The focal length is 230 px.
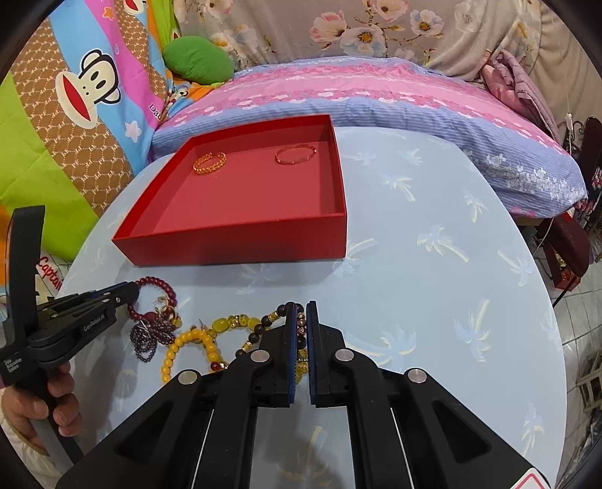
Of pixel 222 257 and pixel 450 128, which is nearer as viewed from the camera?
pixel 222 257

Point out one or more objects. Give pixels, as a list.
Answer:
- dark fine-bead strand (145,339)
- dark bead bracelet (269,322)

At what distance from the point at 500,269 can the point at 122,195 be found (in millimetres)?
609

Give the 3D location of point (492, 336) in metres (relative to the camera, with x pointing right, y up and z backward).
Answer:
(0.154, -0.067, -0.133)

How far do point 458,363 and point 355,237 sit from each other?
0.471 ft

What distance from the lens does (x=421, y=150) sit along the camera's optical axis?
0.31 m

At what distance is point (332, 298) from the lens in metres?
0.18

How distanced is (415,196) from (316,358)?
0.23 m

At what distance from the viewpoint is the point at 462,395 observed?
0.11 m

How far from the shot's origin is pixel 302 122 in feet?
1.05

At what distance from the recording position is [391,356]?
0.473 feet

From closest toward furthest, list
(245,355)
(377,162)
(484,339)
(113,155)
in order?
(245,355)
(484,339)
(377,162)
(113,155)

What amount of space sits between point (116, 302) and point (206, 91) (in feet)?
2.80

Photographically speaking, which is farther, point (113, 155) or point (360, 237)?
point (113, 155)

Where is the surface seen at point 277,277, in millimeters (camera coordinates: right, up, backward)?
(-21, -21, -198)

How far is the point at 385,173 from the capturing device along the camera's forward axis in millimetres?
271

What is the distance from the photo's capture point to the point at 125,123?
1.202 ft

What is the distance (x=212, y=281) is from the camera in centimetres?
20.3
